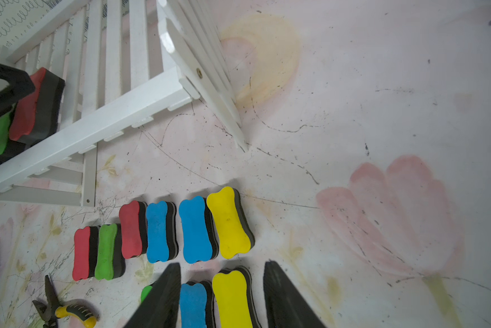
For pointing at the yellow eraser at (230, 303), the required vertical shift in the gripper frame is down.
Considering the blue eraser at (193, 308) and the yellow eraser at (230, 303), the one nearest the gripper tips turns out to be the yellow eraser.
